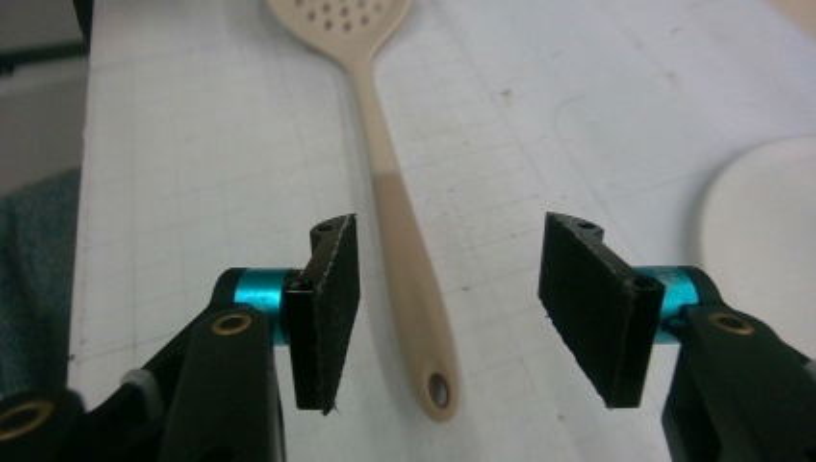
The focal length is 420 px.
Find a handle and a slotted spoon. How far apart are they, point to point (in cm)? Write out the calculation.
Handle: at (418, 307), depth ≈ 18.4 cm
Slotted spoon: at (343, 27), depth ≈ 29.7 cm
Offset in the image plane ≈ 18.5 cm
Depth offset = 29.7 - 18.4 = 11.3 cm
Total distance = sqrt(offset in the image plane^2 + depth offset^2) = sqrt(18.5^2 + 11.3^2) = 21.7 cm
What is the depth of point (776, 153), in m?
0.24
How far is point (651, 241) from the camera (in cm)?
22.1
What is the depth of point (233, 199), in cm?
22.8
